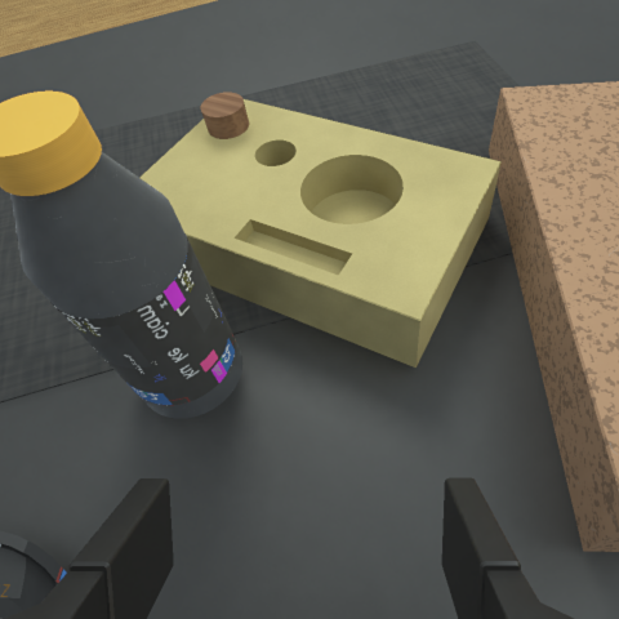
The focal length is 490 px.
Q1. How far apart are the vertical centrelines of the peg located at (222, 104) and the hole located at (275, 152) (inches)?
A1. 1.7

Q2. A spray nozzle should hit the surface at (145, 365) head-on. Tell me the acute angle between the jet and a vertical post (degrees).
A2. 90

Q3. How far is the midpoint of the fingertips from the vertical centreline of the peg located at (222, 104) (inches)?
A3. 9.6

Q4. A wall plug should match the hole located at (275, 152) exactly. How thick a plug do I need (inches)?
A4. 0.9

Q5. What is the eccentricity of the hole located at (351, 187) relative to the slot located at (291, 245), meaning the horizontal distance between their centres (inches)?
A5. 1.9

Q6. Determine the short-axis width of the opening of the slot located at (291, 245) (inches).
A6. 0.6

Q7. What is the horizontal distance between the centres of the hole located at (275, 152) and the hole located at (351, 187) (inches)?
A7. 2.1

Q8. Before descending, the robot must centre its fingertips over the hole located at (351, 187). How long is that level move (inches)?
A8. 6.9

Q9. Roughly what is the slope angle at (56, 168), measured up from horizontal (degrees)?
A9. 90

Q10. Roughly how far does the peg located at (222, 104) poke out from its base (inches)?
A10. 0.6

